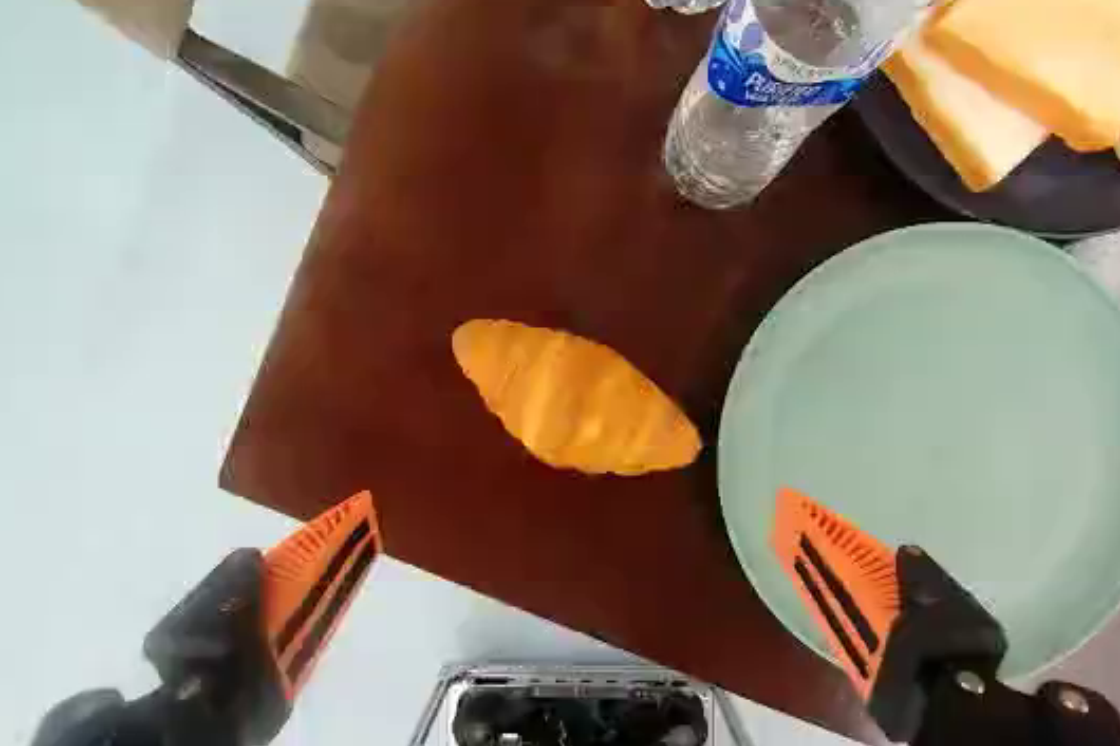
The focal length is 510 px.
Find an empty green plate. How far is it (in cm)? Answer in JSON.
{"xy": [958, 432], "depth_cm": 29.2}
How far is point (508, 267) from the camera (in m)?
0.298
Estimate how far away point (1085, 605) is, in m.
0.280
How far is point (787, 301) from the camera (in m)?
0.278
